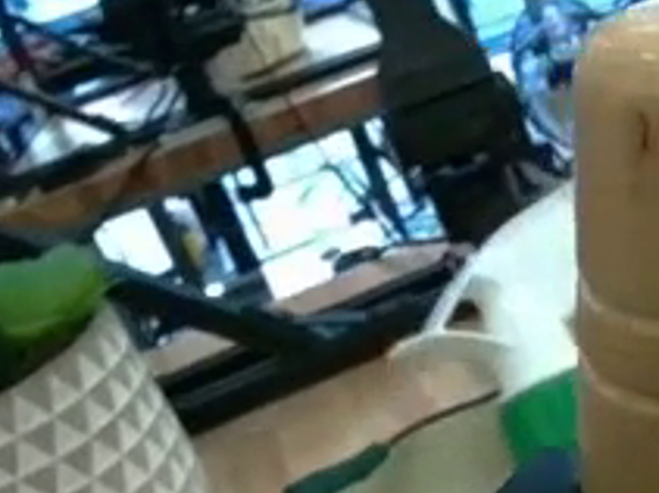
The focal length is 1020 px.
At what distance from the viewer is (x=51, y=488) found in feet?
1.571

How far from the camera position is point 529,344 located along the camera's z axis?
0.807 feet

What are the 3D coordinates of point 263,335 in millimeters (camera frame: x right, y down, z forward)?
(-36, 55, 648)

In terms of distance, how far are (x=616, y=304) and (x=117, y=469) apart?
0.444 m

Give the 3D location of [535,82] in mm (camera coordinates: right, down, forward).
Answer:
(692, -553, 3418)

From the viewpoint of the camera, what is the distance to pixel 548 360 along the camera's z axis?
9.65 inches

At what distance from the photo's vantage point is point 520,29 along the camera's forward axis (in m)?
3.979

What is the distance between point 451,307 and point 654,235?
18.9 centimetres

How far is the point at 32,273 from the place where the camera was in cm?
51.8

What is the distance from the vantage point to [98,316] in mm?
521

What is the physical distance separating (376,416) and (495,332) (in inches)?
13.53

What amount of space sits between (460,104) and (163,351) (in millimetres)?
271

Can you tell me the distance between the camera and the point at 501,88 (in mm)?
629

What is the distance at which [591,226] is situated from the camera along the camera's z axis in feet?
0.251

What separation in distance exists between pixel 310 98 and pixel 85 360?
3.601 ft

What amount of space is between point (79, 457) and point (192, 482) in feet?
0.231

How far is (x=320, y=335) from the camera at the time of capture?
65.1 centimetres

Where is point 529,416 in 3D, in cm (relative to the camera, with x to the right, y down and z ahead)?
(4.8, 4.1, 24.2)
